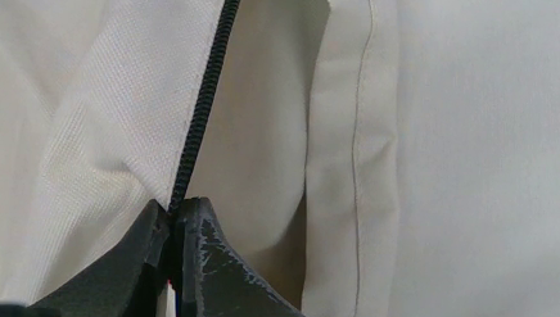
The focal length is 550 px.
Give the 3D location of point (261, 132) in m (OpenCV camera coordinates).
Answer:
(-0.008, -0.010, 0.217)

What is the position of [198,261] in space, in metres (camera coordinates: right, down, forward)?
(-0.015, 0.018, 0.099)

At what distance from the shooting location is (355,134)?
0.725ft

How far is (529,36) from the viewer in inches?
9.14

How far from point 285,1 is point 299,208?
0.082 metres

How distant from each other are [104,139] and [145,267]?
2.08 inches

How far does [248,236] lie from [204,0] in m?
0.101

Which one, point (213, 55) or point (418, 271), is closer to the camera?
point (213, 55)

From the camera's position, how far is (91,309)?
0.075m

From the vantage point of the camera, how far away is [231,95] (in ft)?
0.703

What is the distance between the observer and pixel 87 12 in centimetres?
19.7

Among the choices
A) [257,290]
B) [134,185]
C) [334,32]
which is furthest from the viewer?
[334,32]

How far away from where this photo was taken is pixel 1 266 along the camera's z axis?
22.3 cm

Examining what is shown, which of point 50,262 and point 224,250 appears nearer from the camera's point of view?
point 224,250

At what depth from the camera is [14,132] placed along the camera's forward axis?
21.3cm

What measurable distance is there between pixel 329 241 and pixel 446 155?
0.207ft

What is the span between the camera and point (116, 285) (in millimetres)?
85

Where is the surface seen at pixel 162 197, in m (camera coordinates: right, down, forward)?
(-0.028, 0.009, 0.130)

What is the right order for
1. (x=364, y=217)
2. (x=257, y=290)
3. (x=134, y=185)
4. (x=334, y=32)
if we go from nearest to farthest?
(x=257, y=290), (x=134, y=185), (x=334, y=32), (x=364, y=217)

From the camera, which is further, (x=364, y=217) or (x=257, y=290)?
(x=364, y=217)

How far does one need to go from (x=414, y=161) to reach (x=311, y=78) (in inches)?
2.18

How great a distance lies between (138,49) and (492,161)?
157 millimetres

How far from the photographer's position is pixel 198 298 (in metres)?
0.082
